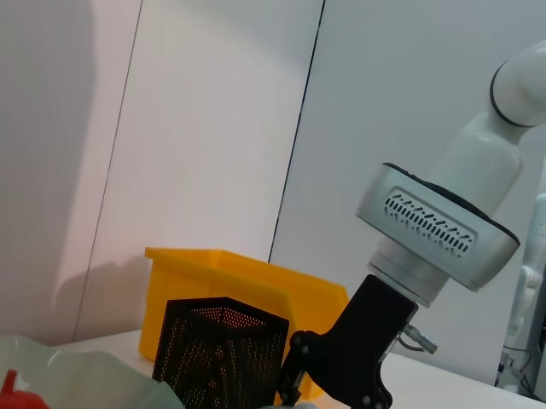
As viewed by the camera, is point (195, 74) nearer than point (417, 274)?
No

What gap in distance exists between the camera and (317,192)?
0.924 metres

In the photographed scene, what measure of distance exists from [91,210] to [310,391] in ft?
1.018

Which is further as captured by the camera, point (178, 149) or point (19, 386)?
point (178, 149)

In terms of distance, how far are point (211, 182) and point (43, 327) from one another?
303 mm

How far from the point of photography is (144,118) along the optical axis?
63.0 cm

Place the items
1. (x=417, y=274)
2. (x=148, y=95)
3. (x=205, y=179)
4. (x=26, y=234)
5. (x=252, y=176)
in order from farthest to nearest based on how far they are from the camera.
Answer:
(x=252, y=176) > (x=205, y=179) > (x=148, y=95) > (x=26, y=234) > (x=417, y=274)

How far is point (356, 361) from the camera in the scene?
39.5 centimetres

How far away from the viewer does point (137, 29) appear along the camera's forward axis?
594 mm

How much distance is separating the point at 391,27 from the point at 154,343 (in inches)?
25.41

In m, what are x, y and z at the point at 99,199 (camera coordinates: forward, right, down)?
(0.596, -0.192, -0.008)

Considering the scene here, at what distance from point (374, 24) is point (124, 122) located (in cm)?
50.4

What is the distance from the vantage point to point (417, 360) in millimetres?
830

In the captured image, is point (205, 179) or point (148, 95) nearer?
point (148, 95)

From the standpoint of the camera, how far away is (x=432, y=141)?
2.775 feet

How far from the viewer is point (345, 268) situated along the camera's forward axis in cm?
89.3

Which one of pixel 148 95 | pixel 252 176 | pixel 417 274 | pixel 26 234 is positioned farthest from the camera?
pixel 252 176

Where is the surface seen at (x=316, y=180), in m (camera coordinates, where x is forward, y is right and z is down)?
(0.927, 0.087, -0.048)

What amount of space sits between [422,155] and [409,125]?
0.182ft

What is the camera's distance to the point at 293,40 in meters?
0.879

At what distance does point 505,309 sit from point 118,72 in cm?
63.8

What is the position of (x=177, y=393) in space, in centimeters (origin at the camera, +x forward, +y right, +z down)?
(39.9, -6.9, 14.2)

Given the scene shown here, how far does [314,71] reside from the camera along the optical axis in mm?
942
